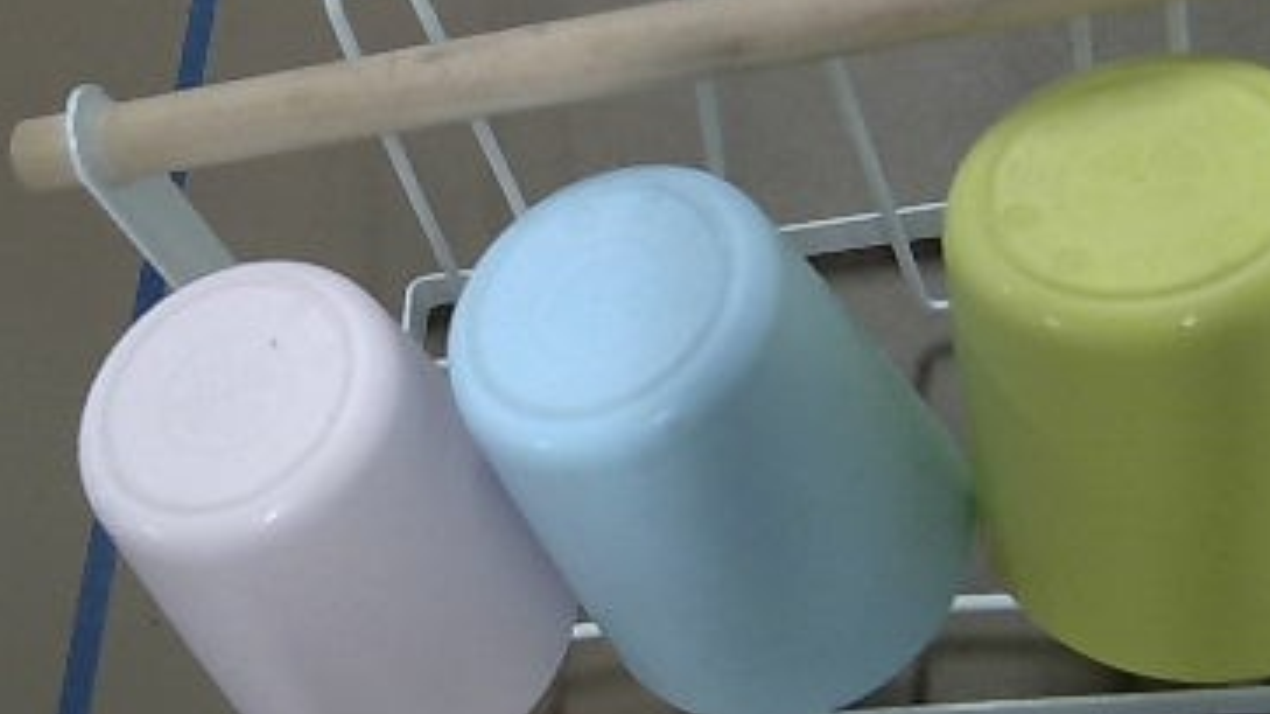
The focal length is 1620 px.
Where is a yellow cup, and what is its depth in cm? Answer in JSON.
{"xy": [1208, 470], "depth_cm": 23.1}
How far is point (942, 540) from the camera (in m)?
0.28
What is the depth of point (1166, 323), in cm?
21.8
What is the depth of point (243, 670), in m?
0.27
